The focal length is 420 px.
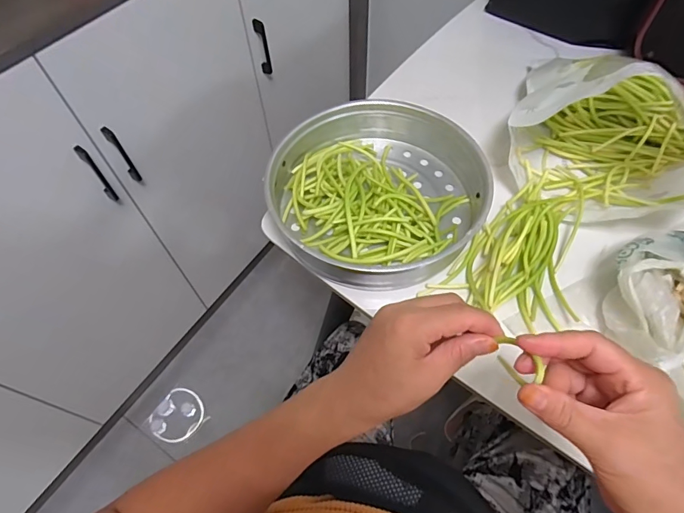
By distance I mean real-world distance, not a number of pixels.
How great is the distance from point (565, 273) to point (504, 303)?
9.5cm

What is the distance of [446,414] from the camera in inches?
43.24

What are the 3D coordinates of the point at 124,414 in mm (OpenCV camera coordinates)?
(-581, 421, 1122)

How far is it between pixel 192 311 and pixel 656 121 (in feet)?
3.537

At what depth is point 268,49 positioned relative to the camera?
3.012ft

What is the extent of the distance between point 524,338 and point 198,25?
0.771 m

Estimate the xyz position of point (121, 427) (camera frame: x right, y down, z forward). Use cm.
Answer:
(-58.7, 45.4, 111.7)

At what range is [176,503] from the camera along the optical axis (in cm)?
29.0

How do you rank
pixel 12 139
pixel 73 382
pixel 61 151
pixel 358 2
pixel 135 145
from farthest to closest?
pixel 358 2 > pixel 73 382 > pixel 135 145 > pixel 61 151 > pixel 12 139

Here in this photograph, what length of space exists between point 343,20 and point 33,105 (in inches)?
31.64

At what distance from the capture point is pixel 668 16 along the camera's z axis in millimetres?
586

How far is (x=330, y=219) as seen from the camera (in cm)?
51.2

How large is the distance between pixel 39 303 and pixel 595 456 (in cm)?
94.0

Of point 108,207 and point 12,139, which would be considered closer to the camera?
point 12,139

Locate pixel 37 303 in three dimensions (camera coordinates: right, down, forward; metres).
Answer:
(-0.593, 0.092, 0.817)

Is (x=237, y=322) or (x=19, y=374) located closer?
(x=19, y=374)

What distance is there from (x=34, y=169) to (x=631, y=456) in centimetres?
78.0

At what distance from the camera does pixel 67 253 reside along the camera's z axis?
80.1 centimetres

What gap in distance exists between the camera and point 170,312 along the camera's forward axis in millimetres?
1102

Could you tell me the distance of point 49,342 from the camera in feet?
2.860

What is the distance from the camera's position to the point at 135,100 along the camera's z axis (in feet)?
2.321

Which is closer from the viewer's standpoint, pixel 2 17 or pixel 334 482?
pixel 334 482

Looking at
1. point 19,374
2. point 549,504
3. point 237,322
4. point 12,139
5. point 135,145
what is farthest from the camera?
point 237,322
